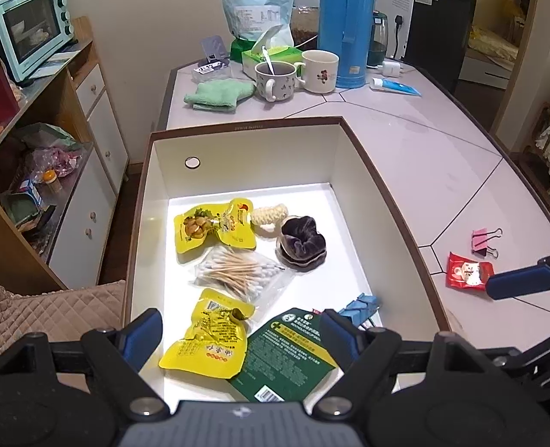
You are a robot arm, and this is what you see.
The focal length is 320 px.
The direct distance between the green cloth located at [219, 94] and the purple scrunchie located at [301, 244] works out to 40.7 cm.
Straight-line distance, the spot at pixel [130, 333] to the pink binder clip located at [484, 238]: 47.2 cm.
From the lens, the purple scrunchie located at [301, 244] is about 36.3 cm away.
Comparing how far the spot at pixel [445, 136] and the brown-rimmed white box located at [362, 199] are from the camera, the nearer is the brown-rimmed white box located at [362, 199].
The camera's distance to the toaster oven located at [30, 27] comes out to 68.0 cm.
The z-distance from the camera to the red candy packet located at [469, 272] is 36.7 cm.
